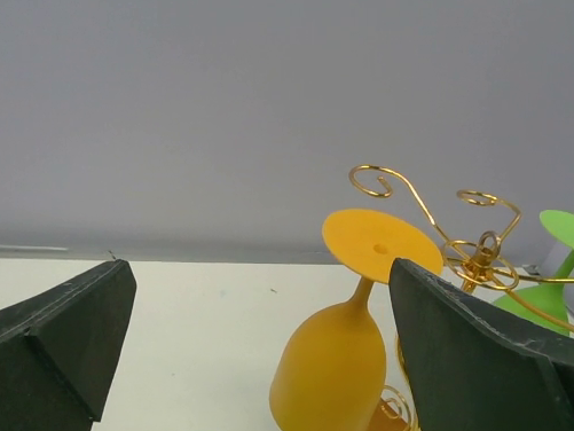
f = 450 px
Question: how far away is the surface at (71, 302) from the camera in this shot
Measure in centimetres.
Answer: 10.1 cm

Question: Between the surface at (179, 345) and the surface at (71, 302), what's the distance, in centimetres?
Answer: 53.6 cm

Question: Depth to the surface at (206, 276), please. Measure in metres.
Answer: 0.732 m

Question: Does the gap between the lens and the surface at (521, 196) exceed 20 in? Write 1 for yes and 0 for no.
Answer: 1

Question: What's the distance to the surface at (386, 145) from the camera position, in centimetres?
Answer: 74.6 cm

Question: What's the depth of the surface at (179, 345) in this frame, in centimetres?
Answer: 60.4 cm

